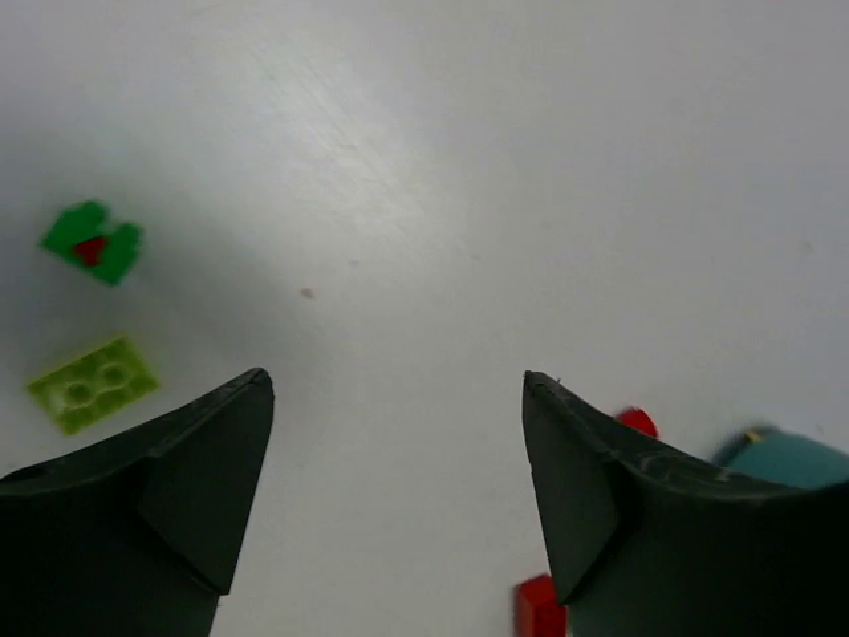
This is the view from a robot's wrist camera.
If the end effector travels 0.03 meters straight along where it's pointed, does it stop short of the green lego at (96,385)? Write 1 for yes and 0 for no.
1
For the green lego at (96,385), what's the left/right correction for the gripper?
It comes to 13.9 centimeters left.
